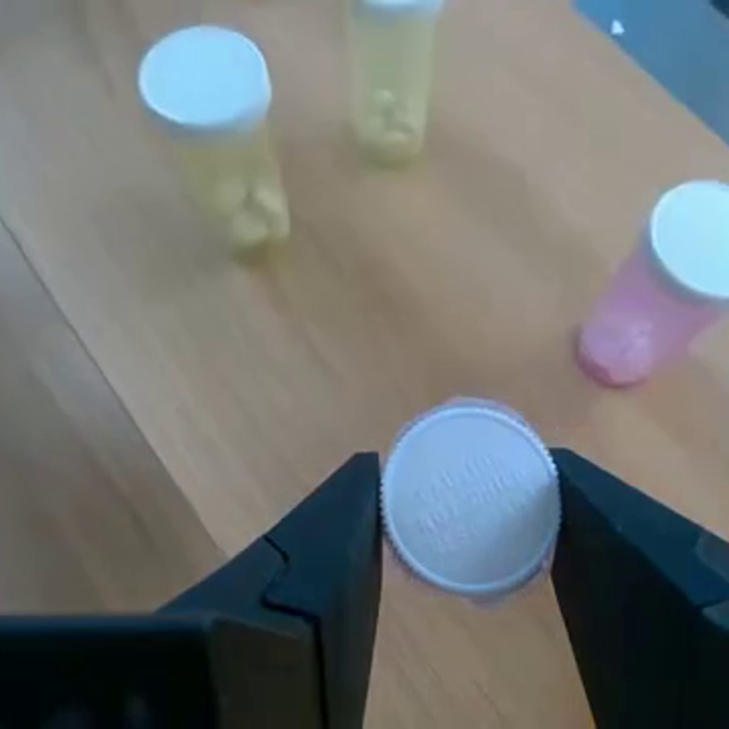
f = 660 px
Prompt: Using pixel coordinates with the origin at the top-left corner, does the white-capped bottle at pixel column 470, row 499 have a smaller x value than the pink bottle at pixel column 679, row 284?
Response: yes

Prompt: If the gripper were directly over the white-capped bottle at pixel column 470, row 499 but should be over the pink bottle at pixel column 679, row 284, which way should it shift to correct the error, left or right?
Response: right

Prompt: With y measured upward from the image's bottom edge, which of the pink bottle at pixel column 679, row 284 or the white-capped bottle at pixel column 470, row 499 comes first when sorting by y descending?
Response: the pink bottle

